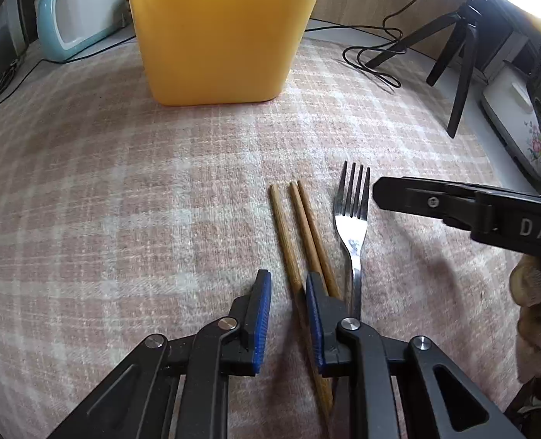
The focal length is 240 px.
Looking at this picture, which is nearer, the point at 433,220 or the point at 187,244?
the point at 187,244

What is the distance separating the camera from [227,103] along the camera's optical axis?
0.18 metres

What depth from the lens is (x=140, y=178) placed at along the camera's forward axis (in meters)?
0.14

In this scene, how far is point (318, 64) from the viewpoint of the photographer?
0.765 ft

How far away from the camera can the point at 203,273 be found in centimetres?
12.3

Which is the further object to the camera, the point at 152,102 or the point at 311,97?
the point at 311,97

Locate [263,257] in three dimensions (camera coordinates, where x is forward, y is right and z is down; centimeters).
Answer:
(13.2, -0.4, 2.1)

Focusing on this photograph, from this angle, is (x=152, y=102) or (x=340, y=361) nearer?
(x=340, y=361)

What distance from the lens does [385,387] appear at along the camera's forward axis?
0.148ft

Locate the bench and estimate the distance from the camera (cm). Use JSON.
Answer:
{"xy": [130, 205], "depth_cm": 13.1}

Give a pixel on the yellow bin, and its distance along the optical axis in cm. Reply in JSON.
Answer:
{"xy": [223, 39], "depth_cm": 12.0}

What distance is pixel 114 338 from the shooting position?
0.323ft

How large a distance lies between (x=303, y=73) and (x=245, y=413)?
0.29m

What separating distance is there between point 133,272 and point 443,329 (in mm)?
208

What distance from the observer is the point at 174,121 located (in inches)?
6.42

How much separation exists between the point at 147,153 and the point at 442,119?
34.7 cm

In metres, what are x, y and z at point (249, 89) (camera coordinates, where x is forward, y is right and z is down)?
(0.167, -0.018, -0.102)

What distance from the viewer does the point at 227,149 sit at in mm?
159

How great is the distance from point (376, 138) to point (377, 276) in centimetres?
12.5
